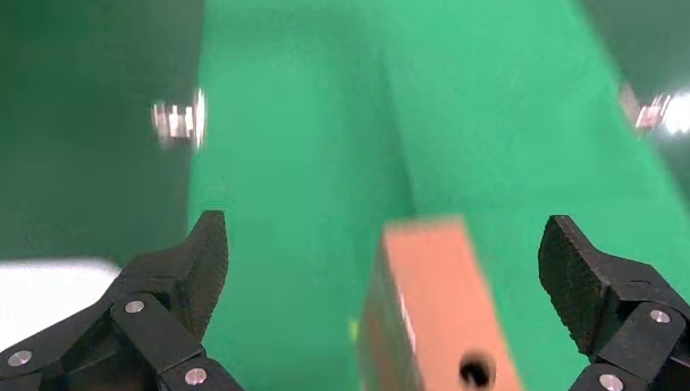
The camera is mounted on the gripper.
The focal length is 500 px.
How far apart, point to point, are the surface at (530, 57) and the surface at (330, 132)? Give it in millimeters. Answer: approx 305 millimeters
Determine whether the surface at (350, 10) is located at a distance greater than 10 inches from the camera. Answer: Yep.
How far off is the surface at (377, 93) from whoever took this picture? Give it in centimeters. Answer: Around 63 centimeters.
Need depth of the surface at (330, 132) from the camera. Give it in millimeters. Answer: Maybe 600 millimeters.
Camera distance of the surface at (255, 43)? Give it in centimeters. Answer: Roughly 66 centimeters.
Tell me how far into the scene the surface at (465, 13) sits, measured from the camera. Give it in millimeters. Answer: The camera is 711 millimeters from the surface at (465, 13).
